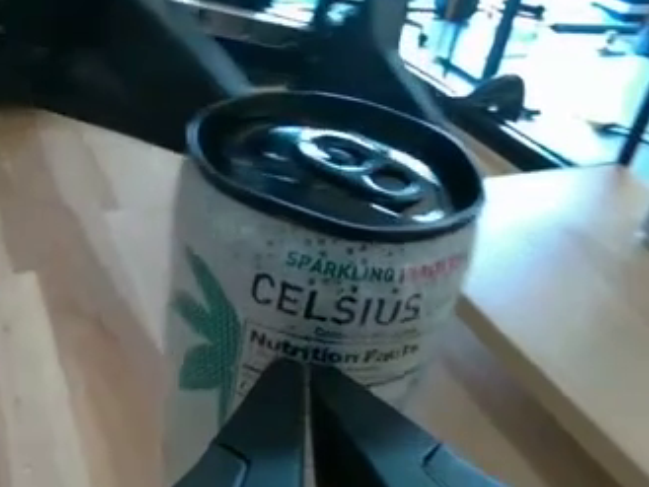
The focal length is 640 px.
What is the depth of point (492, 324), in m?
0.26
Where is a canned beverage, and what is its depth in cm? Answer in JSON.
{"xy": [332, 188], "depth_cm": 11.4}
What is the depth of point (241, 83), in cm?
15.1
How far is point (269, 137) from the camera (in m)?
0.12
